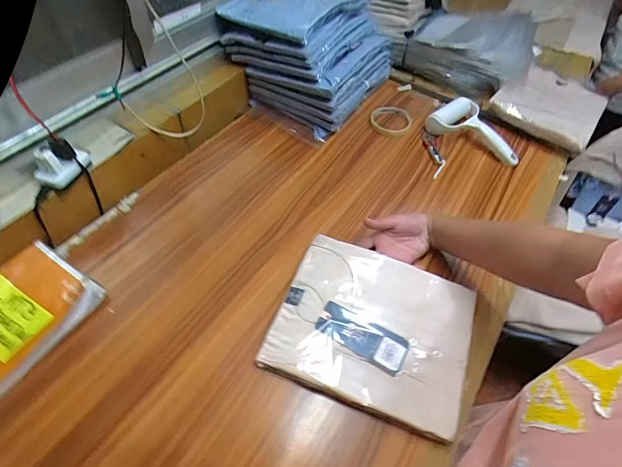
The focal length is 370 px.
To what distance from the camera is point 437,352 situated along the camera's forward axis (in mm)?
480

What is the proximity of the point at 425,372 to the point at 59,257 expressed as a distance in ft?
1.77

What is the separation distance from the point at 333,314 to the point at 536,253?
25.8cm

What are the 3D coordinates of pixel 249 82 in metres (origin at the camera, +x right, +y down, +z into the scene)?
(-0.131, -0.322, 0.781)

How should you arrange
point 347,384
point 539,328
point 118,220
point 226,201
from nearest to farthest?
point 347,384 → point 118,220 → point 226,201 → point 539,328

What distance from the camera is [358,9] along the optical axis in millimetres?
782

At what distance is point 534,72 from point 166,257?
914 mm

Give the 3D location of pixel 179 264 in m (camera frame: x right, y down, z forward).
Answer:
(-0.203, 0.048, 0.564)

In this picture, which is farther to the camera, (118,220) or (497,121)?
(497,121)

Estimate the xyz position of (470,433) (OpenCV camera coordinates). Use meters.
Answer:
(0.226, 0.284, 0.518)

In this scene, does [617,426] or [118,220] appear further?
[118,220]

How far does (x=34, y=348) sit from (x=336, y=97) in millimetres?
622

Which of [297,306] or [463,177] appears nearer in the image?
[297,306]

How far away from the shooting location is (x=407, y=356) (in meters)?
0.47

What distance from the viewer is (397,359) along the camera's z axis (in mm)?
469

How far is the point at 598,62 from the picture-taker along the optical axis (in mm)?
1088

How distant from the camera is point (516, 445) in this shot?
24.4 cm

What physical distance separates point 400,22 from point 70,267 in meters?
0.85

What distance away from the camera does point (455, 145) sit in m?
0.76

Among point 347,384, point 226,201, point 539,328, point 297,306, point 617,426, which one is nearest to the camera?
point 617,426

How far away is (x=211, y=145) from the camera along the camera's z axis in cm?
72.3

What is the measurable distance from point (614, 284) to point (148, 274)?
1.811 ft

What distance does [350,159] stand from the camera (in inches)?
28.69
